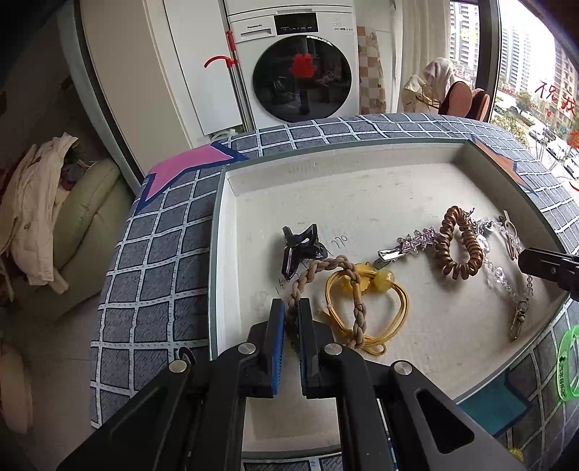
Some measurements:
the point at (328, 124) vs the point at (259, 58) nearer: The point at (328, 124)
the point at (122, 193) camera depth: 30.3 inches
the point at (441, 200) range from camera: 6.8 inches
the point at (144, 316) farther than the point at (222, 314) by: 1.3 inches
estimated depth of the point at (428, 149): 7.7 inches
the point at (122, 193) distance from the point at (222, 314): 40.1 inches
range the point at (441, 200) to the point at (328, 124): 7.8 inches
